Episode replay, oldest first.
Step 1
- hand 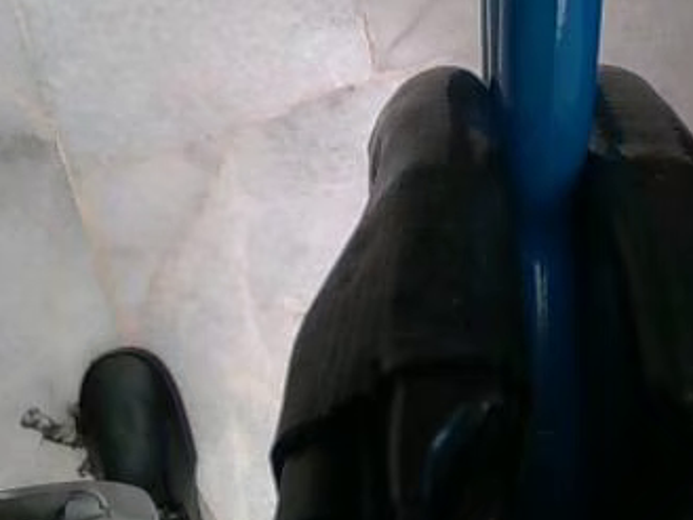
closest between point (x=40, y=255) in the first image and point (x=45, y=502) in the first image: point (x=45, y=502) in the first image
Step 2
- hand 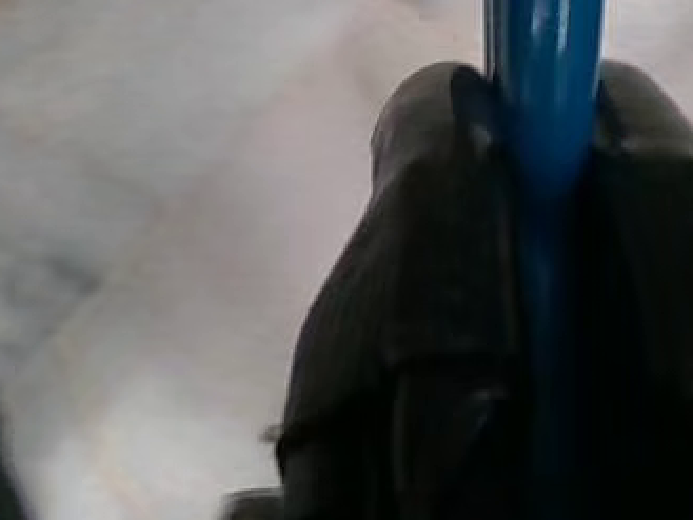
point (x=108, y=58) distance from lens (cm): 64.6
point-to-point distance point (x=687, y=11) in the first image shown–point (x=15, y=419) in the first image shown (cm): 62.8
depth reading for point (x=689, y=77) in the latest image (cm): 63.9
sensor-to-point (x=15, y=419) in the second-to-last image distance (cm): 65.5
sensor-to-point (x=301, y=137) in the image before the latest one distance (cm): 66.7
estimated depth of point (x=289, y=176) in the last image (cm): 65.2
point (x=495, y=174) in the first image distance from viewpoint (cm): 6.9
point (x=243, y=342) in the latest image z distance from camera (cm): 66.6
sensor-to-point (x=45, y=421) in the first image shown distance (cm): 65.8
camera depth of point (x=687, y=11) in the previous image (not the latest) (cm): 70.1
